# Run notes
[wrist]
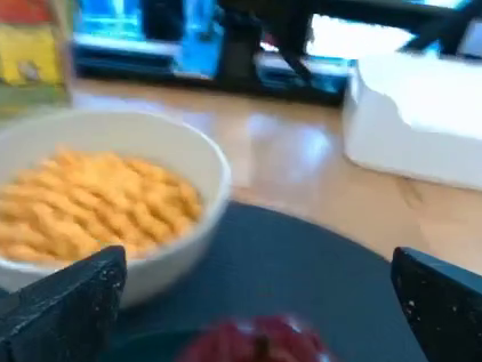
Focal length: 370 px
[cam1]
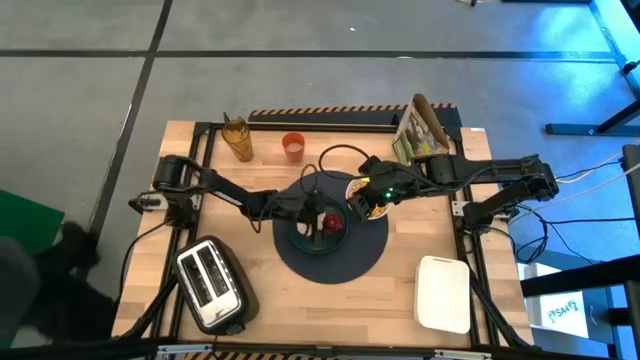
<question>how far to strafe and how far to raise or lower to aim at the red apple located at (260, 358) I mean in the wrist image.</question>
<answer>Right 1 mm, down 29 mm</answer>
